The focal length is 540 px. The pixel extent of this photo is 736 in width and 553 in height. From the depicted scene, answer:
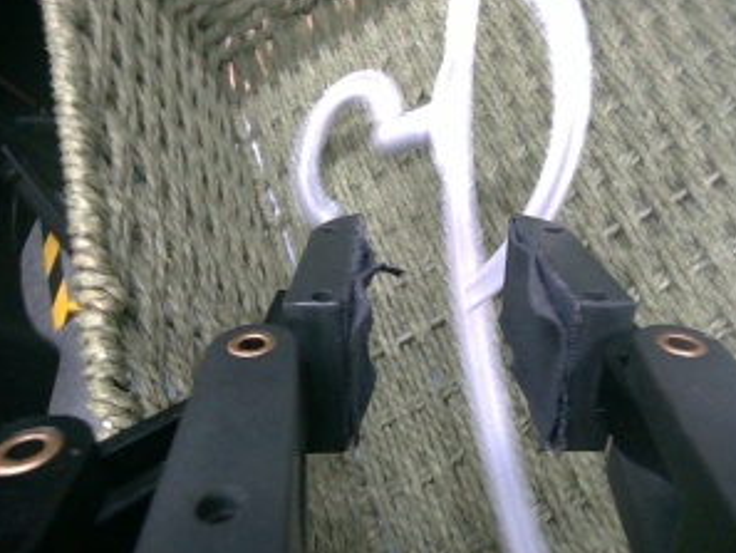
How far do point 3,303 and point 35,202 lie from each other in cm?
17.1

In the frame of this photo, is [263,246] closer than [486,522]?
No

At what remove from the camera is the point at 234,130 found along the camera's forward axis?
0.897 feet

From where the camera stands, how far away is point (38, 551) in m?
0.050

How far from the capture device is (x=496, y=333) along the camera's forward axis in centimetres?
19.5

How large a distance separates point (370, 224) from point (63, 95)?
0.120 meters

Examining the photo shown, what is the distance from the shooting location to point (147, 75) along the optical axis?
0.202 metres

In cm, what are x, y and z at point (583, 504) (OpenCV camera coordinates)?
(6.9, 7.3, 16.6)

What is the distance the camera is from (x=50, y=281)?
94.1 cm

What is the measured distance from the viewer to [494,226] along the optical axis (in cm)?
20.9

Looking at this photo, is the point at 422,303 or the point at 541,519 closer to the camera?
the point at 541,519

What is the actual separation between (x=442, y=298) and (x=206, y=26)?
0.610ft

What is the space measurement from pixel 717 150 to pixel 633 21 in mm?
69

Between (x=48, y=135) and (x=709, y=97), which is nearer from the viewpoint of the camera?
(x=709, y=97)

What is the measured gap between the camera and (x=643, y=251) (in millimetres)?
184

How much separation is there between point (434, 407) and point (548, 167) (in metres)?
0.103

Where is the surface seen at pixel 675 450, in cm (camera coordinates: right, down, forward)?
(3.6, 2.0, 5.9)

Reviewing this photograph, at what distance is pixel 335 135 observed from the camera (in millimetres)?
254

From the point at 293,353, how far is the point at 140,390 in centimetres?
6.4

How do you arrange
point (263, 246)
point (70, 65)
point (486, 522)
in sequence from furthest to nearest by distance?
point (263, 246) → point (486, 522) → point (70, 65)

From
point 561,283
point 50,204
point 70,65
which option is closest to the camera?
point 561,283

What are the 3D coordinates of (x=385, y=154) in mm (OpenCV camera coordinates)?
(8, -54, 239)

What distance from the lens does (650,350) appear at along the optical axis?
0.072 meters
